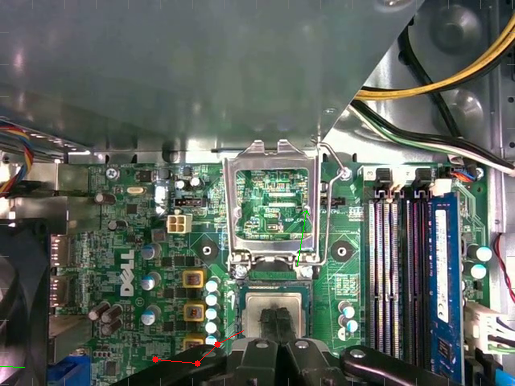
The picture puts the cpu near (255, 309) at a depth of 17 cm.
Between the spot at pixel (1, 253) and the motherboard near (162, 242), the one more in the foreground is the spot at pixel (1, 253).
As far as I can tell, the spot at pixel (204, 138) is 16 cm from the camera.
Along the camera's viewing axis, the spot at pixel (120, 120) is 13 cm out.
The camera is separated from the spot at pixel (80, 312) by 18 cm.
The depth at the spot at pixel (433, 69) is 19 cm.
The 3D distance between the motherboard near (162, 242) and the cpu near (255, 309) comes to 6 cm.
